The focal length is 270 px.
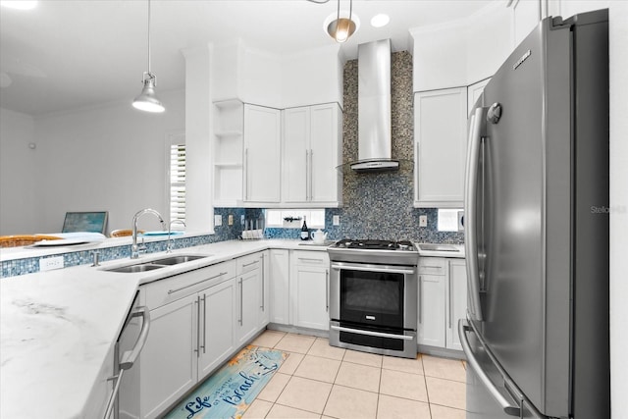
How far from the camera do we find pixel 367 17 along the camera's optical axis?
97.0 inches

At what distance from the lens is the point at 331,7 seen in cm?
231

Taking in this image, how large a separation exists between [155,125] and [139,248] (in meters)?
2.94

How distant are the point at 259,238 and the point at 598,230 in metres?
3.01

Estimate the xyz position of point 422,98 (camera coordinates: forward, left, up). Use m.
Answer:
(2.64, -1.04, 1.07)

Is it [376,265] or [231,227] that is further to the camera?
[231,227]

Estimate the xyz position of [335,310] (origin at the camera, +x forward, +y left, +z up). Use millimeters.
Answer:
(2514, -194, -927)

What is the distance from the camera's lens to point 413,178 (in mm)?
2855

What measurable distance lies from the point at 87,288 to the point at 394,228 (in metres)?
2.55

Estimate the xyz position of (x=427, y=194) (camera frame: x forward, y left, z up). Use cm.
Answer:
(260, -107, 14)

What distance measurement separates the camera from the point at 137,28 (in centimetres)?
265

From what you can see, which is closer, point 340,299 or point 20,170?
point 340,299

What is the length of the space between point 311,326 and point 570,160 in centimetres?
248

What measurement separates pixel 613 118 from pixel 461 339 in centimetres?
88

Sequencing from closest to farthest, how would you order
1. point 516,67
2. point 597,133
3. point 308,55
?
point 597,133, point 516,67, point 308,55

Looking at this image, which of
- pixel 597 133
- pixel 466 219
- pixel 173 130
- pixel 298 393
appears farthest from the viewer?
pixel 173 130

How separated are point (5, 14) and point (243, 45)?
6.81ft

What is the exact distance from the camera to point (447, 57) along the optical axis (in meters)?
2.58

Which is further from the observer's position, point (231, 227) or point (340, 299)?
point (231, 227)

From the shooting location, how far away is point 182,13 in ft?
7.87

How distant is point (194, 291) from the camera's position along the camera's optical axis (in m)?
1.79

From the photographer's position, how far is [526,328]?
0.69 m

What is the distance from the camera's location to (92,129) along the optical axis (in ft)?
15.4
